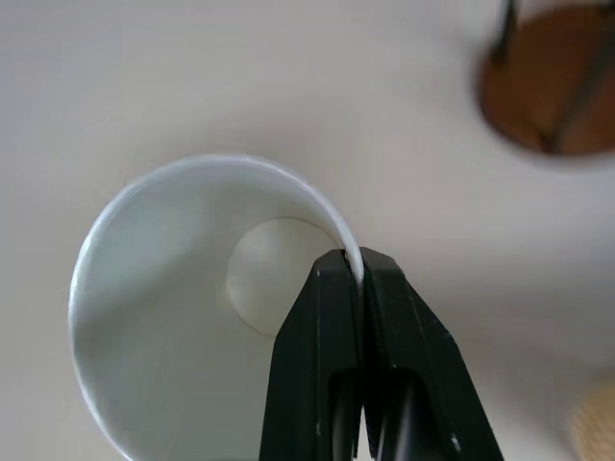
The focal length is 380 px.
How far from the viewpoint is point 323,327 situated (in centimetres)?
6.5

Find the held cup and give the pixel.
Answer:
[182, 317]

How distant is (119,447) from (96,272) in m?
0.039

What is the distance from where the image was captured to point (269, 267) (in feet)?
0.483

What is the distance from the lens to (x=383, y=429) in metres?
0.064

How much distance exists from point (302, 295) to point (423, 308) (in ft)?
0.074

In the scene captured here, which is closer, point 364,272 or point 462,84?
point 364,272

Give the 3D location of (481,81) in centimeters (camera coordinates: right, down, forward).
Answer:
(10.5, -9.1, 22.7)

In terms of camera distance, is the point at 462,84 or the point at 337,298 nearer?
the point at 337,298

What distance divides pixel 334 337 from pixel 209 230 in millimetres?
76

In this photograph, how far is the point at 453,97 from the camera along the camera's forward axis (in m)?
0.235

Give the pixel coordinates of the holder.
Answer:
(552, 97)

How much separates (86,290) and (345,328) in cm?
6.3

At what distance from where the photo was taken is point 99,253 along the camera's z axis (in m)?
0.088

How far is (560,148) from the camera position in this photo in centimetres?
20.9

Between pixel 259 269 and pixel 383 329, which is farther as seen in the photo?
pixel 259 269

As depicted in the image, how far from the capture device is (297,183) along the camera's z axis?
0.266 feet

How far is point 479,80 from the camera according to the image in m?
0.231

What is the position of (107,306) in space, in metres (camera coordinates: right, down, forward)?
(-0.049, 0.018, 0.093)
